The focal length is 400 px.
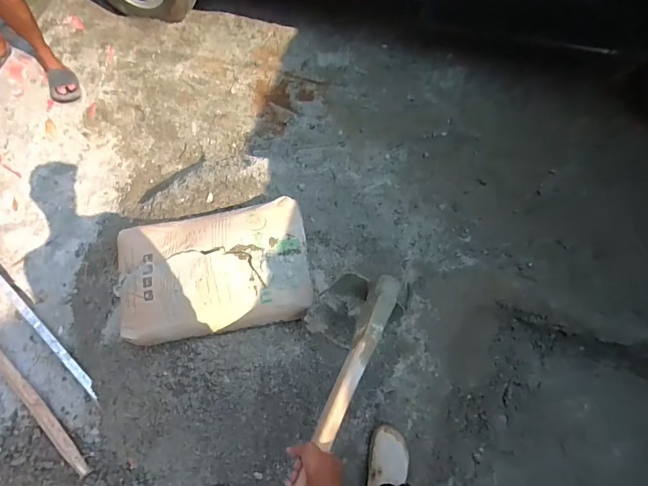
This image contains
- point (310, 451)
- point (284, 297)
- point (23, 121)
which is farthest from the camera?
point (23, 121)

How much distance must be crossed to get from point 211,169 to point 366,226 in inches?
24.51

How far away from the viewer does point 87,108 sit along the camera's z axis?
1.677 meters

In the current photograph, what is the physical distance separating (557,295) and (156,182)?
1554 millimetres

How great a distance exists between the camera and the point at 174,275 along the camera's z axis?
106.7 centimetres

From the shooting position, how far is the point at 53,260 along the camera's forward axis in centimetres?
145.8

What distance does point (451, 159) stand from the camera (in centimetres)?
172.1

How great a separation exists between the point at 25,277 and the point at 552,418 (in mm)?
1910

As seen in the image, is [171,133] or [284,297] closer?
[284,297]

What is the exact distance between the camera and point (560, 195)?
1.676 metres

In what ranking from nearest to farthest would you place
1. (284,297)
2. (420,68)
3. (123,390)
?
(284,297), (123,390), (420,68)

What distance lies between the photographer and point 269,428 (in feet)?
3.732

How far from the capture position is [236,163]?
4.737ft

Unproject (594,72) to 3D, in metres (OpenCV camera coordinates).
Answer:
(1.071, -0.683, 1.703)

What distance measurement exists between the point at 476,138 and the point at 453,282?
0.704 metres

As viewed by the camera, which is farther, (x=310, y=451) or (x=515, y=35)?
(x=515, y=35)

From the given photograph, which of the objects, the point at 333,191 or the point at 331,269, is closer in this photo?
the point at 331,269

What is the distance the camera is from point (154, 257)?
1107 millimetres

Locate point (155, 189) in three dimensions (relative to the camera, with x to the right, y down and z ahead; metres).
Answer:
(-0.662, -0.211, 1.493)

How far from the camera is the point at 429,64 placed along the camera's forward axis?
6.462 ft

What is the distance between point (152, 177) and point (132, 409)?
88.0 centimetres

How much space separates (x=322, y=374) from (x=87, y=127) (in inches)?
57.90

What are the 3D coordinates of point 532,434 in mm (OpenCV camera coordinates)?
(647, 603, 1316)
